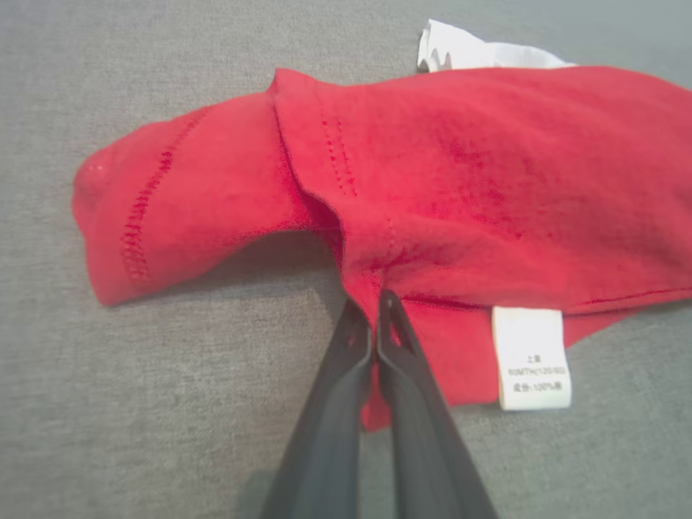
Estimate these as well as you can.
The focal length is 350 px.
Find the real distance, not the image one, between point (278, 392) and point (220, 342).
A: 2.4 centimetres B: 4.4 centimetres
A
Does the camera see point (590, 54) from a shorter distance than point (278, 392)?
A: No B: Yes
A
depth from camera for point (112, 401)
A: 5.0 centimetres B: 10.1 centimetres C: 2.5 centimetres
B
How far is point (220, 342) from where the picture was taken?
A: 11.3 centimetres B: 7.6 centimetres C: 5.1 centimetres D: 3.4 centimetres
A
